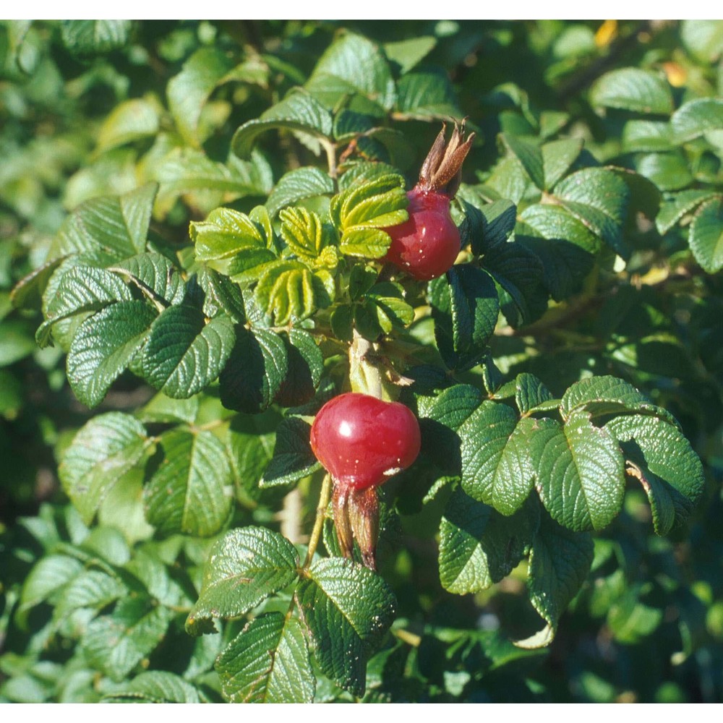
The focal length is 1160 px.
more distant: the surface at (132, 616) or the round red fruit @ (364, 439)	the surface at (132, 616)
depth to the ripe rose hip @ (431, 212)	10.3 inches
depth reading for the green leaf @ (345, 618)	10.8 inches
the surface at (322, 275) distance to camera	10.4 inches
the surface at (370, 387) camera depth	10.5 inches
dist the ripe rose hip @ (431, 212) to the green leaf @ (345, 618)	3.8 inches
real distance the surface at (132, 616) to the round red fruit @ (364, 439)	5.8 inches
